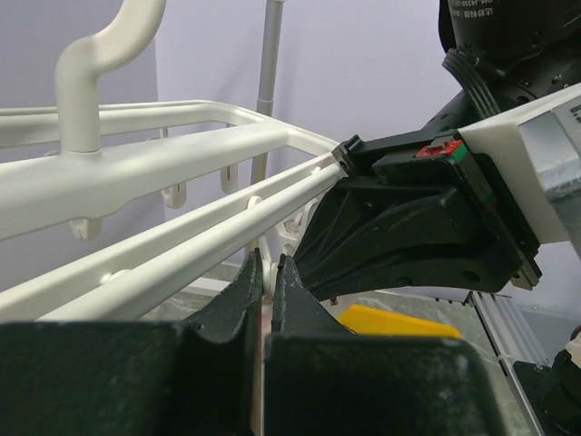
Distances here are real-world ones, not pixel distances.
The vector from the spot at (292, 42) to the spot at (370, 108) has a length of 17.8 cm.
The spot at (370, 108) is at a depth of 63.8 cm.
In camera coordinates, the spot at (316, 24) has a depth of 58.5 cm.
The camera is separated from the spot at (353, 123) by 65.4 cm.
